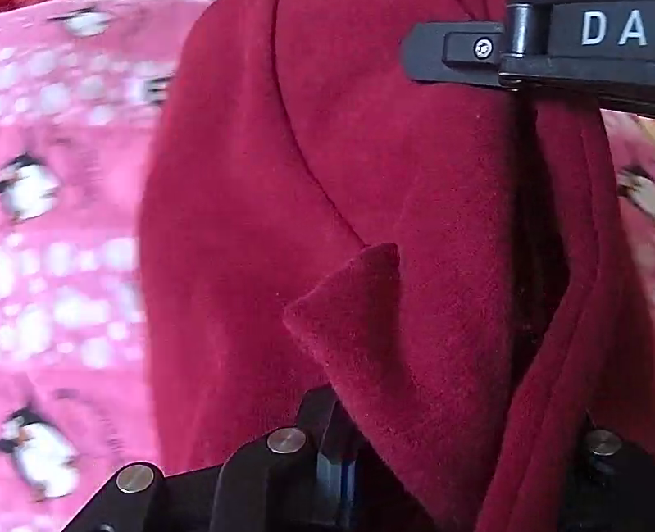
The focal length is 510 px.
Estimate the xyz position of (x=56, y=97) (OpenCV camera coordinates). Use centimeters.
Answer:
(-16.8, -9.3, 26.0)

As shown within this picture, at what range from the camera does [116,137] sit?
258mm

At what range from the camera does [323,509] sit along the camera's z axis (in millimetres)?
72

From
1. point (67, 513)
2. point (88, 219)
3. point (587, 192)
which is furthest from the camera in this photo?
point (88, 219)

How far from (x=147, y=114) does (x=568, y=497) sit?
276 mm

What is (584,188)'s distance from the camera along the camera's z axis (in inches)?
3.77

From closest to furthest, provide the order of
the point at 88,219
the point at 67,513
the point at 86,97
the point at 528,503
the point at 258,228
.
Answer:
1. the point at 528,503
2. the point at 258,228
3. the point at 67,513
4. the point at 88,219
5. the point at 86,97

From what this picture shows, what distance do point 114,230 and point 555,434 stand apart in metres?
0.22

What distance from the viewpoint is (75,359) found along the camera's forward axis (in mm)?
218

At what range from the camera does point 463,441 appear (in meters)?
0.08

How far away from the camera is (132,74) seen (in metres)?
0.29

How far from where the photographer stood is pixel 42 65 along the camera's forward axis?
0.876 ft

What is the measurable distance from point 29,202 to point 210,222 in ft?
0.50

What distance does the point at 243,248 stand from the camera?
141mm

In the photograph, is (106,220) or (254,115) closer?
(254,115)

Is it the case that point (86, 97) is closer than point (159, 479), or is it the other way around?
point (159, 479)

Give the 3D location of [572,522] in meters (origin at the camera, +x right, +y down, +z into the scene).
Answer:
(0.035, 0.040, 0.063)

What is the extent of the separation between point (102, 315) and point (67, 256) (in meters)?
0.03

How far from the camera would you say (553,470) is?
69 millimetres

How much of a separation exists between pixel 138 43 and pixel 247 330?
0.26 metres

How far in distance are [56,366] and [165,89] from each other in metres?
0.17

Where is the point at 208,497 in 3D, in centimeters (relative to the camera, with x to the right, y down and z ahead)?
(-2.1, 3.8, 7.6)

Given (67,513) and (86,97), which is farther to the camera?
(86,97)
